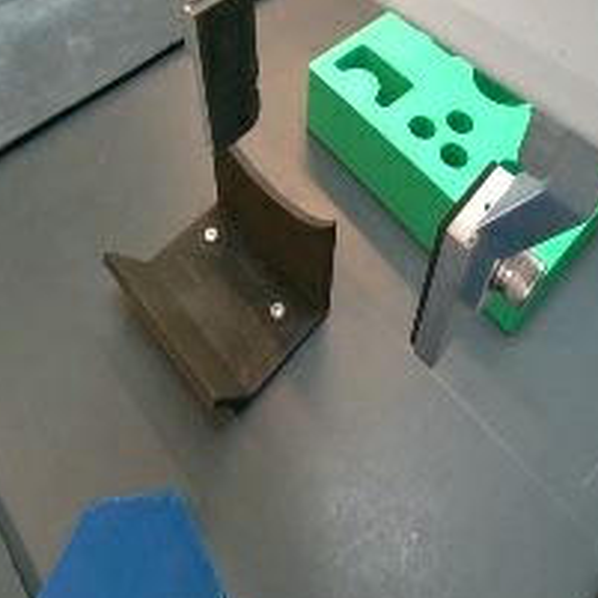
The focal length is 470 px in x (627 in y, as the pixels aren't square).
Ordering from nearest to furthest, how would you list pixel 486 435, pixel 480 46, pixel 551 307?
pixel 480 46
pixel 486 435
pixel 551 307

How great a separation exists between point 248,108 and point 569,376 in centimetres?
28.5

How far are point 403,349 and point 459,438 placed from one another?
0.060 metres

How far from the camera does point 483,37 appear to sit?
2.88 inches

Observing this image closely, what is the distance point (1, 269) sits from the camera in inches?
14.14

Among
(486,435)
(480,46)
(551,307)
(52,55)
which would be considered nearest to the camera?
(480,46)

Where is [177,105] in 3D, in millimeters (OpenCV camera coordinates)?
(-119, -141, 453)

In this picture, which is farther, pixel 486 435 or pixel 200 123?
pixel 200 123

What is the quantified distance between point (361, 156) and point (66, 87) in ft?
0.925

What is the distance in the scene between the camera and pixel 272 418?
30.8 centimetres

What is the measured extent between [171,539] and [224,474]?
16.6 centimetres

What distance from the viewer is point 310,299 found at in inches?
13.45

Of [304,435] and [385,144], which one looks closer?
[304,435]

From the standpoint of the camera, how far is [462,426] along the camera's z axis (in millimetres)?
306

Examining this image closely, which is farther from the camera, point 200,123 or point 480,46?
point 200,123

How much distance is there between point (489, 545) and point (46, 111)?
451mm

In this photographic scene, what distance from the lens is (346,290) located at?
356 millimetres

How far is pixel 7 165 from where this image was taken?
412 millimetres

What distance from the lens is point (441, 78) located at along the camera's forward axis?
393mm

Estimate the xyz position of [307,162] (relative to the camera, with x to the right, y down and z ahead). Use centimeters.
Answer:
(0.8, -9.2, 41.9)

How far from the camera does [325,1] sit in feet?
1.775

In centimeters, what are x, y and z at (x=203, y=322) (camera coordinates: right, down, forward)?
(-6.8, 1.3, 33.3)

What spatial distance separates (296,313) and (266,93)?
0.206 meters
